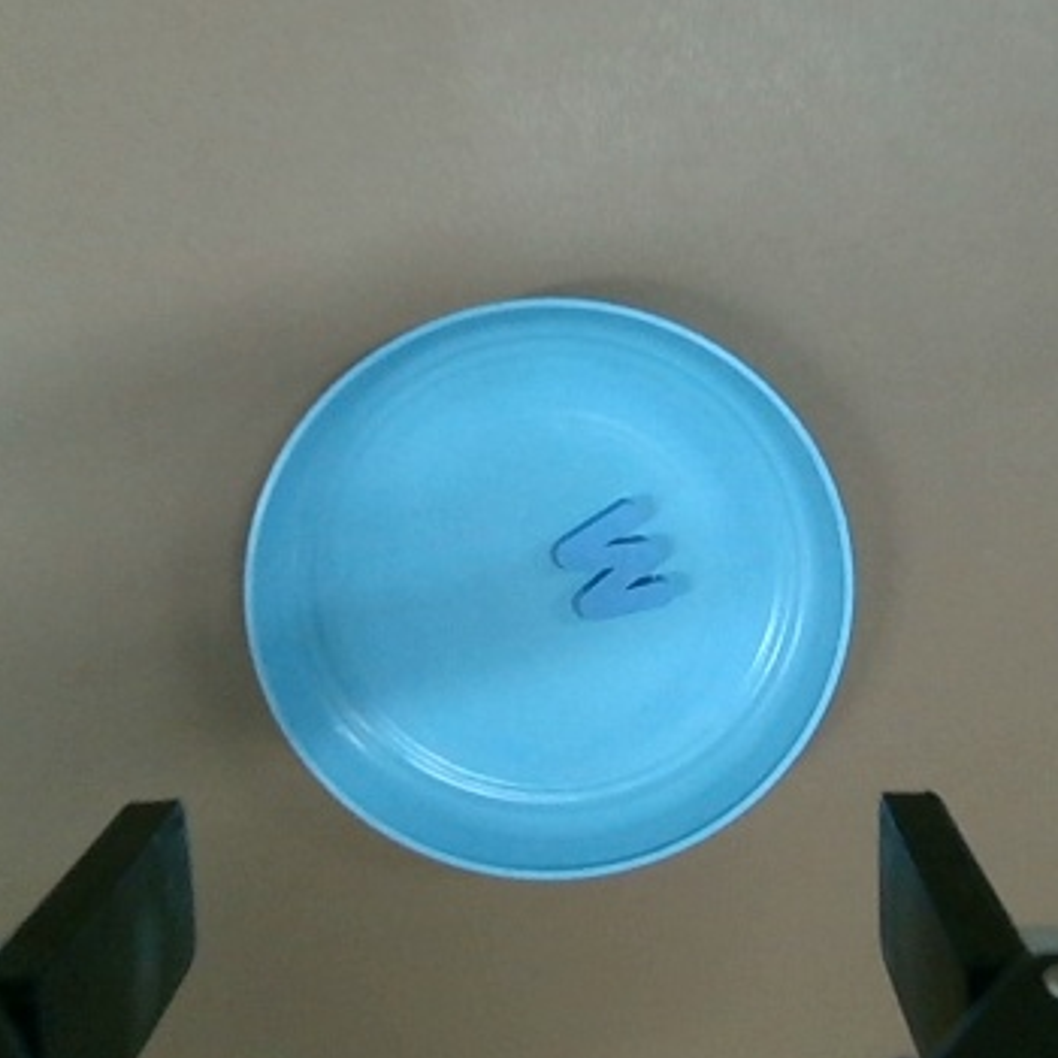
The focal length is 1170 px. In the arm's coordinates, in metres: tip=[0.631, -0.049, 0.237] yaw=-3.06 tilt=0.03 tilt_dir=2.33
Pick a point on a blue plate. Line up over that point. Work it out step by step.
Blue plate: at (551, 569)
Where the gripper would land: (559, 467)
Gap right in the image ≈ -0.004 m
Gap up in the image ≈ -0.035 m
Image right, in the arm's axes = (cos(yaw), sin(yaw)) = (cos(-3.06), sin(-3.06)) = (-0.997, -0.082)
Image up, in the arm's axes = (-sin(yaw), cos(yaw)) = (0.082, -0.997)
Move = gap right * image right + gap up * image up = -0.004 * (-0.997, -0.082) + (-0.035) * (0.082, -0.997) = (0.001, 0.035) m
New position = tip + move = (0.631, -0.049) + (0.001, 0.035) = (0.632, -0.014) m
Distance to move = sqrt(0.001^2 + 0.035^2) = 0.035 m
Lined up to begin with (within 0.02 m)? 0.035 >= 0.02, so no
